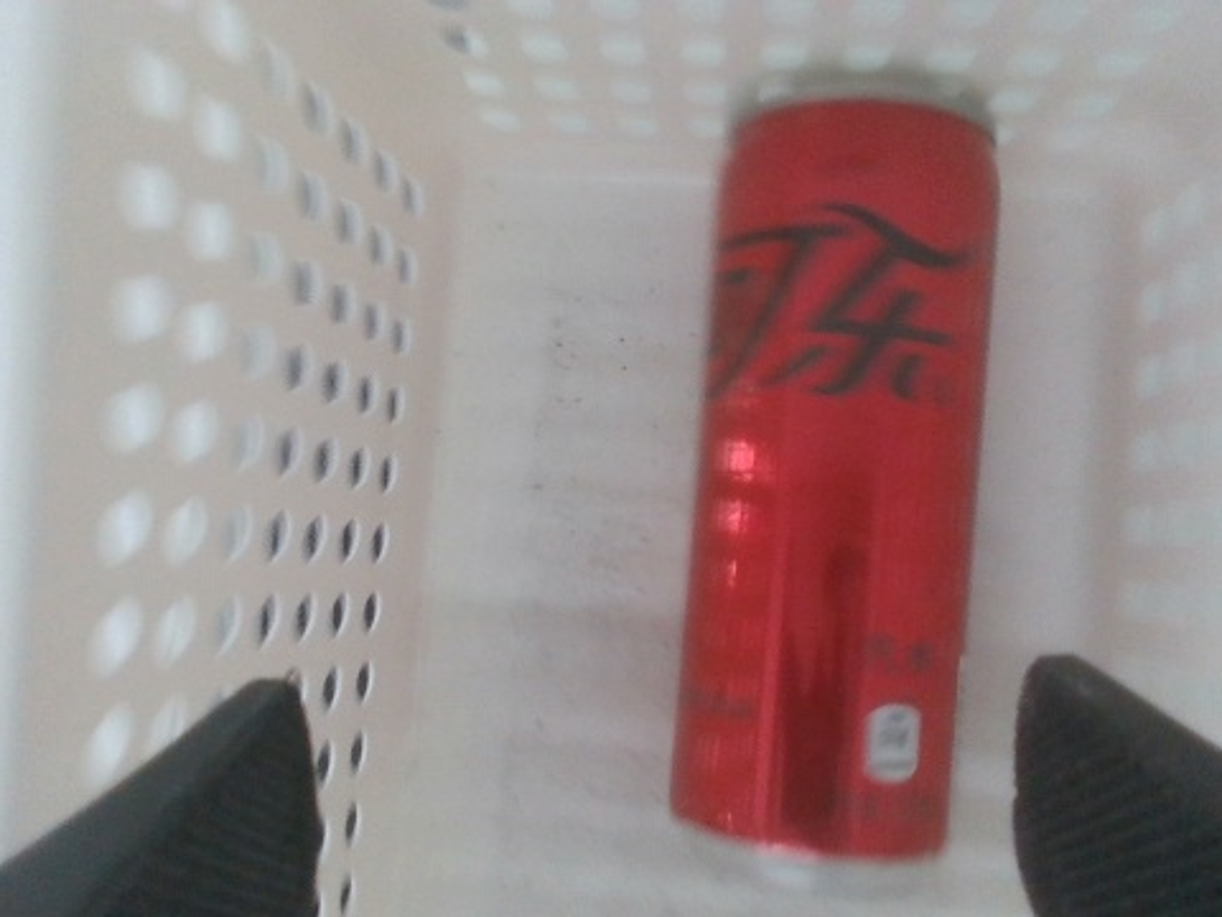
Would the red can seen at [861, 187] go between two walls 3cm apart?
No
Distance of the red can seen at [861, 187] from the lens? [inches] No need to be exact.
8in
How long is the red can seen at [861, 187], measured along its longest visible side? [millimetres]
143mm
